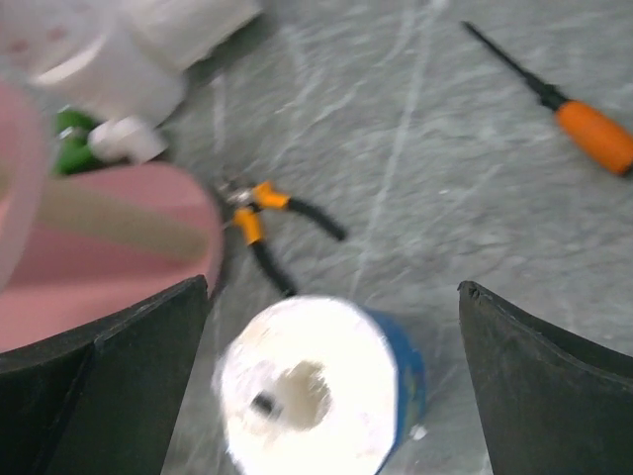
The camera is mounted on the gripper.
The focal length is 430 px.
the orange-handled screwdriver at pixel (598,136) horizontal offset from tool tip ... Right: 17.8 cm.
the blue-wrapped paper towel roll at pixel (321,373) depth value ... 23.6 cm.
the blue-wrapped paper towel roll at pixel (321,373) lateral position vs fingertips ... Left: 0.8 cm.
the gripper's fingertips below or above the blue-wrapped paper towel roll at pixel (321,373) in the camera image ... Above.
